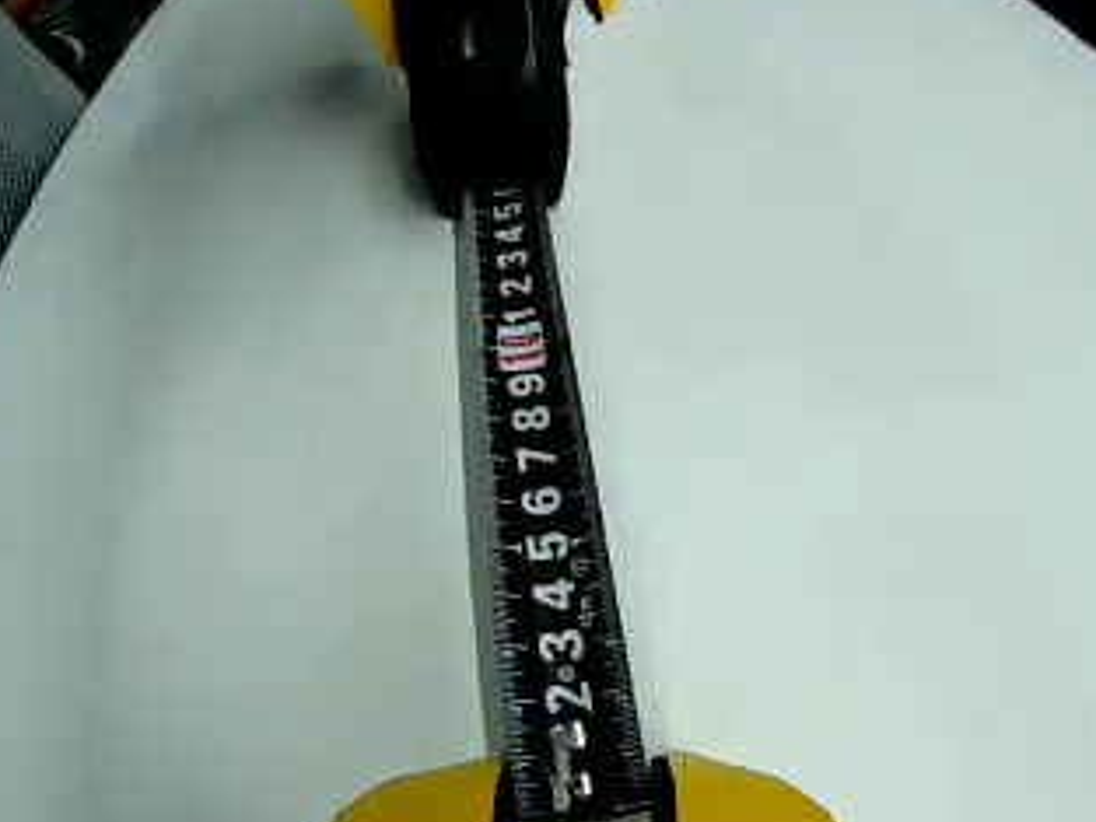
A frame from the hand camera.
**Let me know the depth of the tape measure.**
approx. 11.7 centimetres

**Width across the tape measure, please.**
approx. 2.6 centimetres

